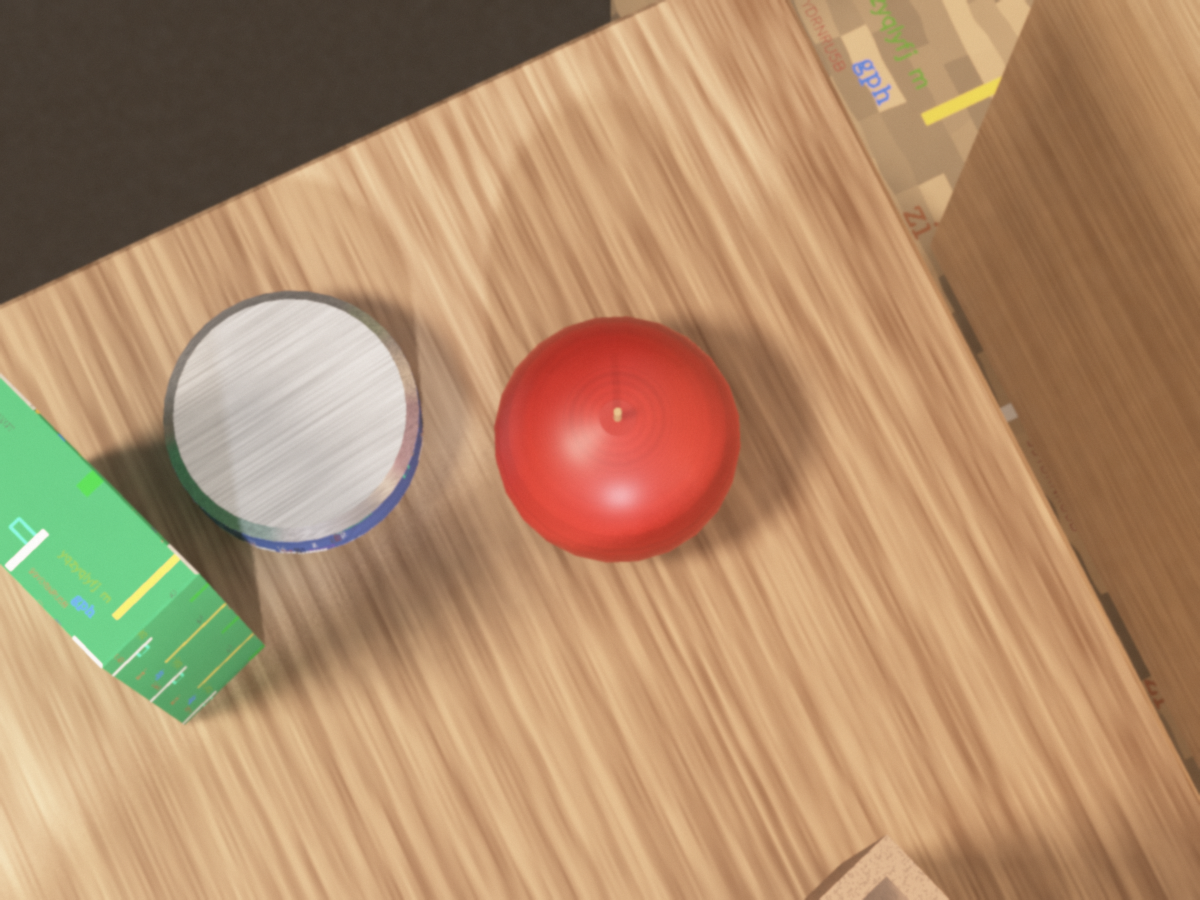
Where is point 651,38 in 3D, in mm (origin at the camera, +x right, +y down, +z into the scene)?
(18, -144, 1091)

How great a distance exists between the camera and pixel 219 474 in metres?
1.03

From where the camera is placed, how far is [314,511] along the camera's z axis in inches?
40.38

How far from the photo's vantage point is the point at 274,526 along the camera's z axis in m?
1.02

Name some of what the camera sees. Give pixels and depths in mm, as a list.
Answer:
- can (293, 421): 1031 mm

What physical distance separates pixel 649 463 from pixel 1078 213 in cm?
54.8

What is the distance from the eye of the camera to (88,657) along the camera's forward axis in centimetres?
105.2

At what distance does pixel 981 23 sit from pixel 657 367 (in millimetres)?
915

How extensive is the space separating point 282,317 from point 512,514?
0.10 meters

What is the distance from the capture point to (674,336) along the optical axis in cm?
101.5

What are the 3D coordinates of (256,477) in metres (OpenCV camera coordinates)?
(-0.113, 0.009, 1.028)

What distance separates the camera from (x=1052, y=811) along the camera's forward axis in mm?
1043

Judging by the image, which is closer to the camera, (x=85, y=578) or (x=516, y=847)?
(x=85, y=578)

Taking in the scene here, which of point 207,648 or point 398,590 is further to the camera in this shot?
point 398,590

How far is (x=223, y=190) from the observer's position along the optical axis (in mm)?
1568

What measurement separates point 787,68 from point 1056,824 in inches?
10.88

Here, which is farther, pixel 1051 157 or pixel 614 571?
pixel 1051 157

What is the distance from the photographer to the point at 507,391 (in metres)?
1.01
